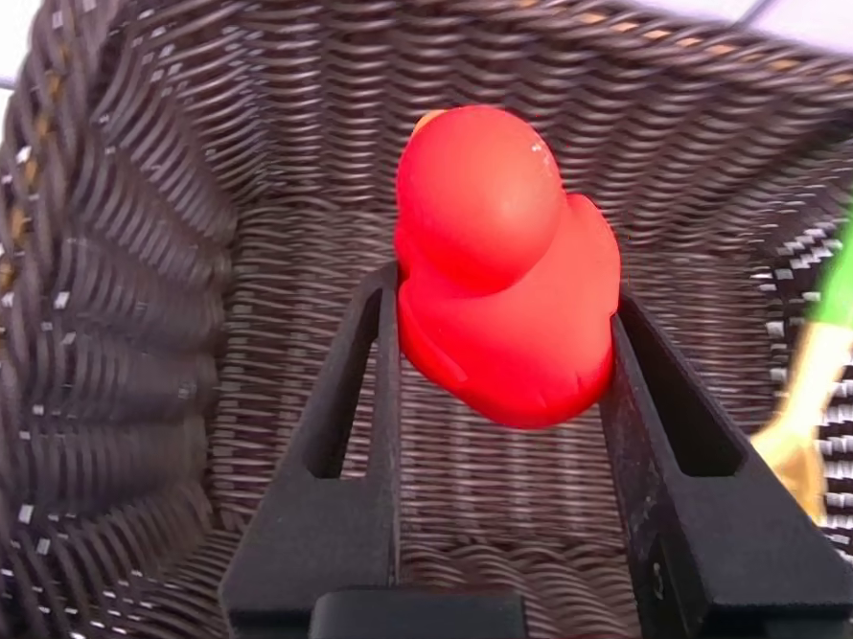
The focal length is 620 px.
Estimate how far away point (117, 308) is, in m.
0.17
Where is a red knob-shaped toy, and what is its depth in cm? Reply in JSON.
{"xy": [505, 239], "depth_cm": 9.2}
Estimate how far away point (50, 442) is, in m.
0.14
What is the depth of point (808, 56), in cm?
19.1
